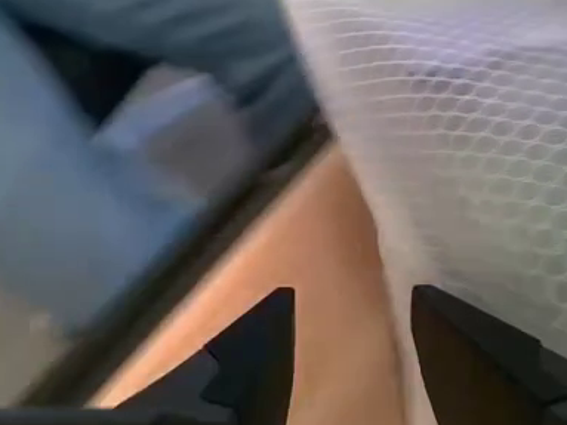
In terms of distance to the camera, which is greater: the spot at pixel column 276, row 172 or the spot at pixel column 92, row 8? spot at pixel column 92, row 8
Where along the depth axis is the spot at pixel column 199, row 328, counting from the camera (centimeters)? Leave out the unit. 16.5
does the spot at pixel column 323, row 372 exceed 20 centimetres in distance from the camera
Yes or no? no
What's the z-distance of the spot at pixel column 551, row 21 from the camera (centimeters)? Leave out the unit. 15.3
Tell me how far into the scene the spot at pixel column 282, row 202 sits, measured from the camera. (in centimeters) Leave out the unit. 17.7
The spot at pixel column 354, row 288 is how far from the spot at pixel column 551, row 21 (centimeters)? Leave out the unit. 11.0
